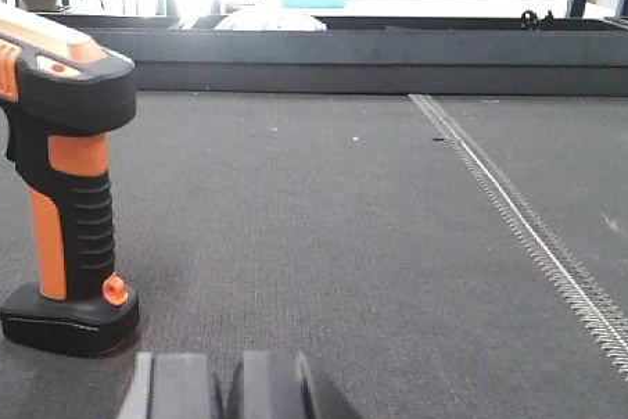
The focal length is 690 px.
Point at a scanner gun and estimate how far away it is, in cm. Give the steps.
Location: (49, 169)
Edges: (8, 6), (115, 349)
Span in pixels = √((115 - 8)² + (349 - 6)²) = 359 px
Real span ≈ 18.3 cm
Distance from the camera = focal length · real span / span in pixels = 690 · 18.3 / 359 = 35.2 cm
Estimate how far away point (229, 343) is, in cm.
38.3
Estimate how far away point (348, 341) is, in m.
0.386
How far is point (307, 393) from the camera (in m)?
0.103
